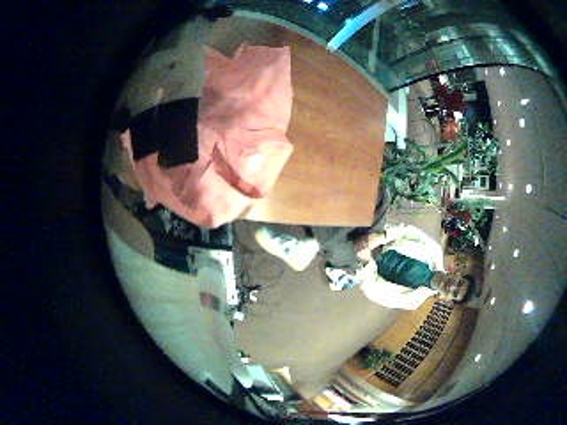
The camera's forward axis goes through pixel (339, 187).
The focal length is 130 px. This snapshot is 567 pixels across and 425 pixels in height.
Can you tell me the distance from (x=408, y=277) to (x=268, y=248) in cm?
79.6

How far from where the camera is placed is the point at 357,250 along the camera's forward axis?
701 millimetres

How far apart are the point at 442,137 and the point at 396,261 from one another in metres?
4.80

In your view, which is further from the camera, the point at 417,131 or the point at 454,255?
the point at 454,255

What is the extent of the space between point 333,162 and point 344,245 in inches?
18.79

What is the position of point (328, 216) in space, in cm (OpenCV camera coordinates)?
(-3.4, 9.0, 39.3)

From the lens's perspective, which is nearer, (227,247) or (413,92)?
(227,247)

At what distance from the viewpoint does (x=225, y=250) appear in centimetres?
25.9

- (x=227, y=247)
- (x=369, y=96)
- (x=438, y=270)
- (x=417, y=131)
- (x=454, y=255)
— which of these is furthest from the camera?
(x=454, y=255)

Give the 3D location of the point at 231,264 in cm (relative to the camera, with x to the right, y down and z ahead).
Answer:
(-29.5, 21.1, 26.1)

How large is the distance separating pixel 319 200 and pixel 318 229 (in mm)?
301

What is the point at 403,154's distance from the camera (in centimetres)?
81.8

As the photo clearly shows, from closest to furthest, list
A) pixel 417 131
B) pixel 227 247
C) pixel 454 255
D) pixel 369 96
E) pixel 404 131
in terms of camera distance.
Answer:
pixel 227 247 → pixel 369 96 → pixel 404 131 → pixel 417 131 → pixel 454 255

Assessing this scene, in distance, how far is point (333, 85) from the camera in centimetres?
37.9

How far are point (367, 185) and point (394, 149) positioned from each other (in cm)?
50.3

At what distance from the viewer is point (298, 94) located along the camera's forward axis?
312mm

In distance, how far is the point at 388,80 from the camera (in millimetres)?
1014

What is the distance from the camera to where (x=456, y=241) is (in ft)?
14.64

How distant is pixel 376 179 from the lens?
0.52 meters

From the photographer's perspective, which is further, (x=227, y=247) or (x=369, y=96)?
(x=369, y=96)

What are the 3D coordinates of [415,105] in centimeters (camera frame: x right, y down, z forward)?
(180.6, -195.6, 259.7)

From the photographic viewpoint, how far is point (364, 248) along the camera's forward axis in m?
0.69

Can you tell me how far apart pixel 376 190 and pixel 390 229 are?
0.45 meters
